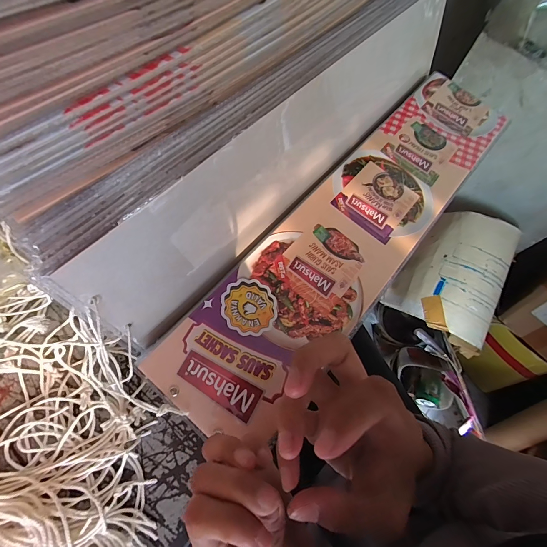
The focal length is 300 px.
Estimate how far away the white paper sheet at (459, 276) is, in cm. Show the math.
Edge pixels: (499, 219), (430, 327)
Actual size ≈ 34.2 cm
Size in the image = √((499 − 430)² + (327 − 219)²) = 128 px
Depth = focal length × actual size / size in the image = 300 × 34.2 / 128 = 80.2 cm
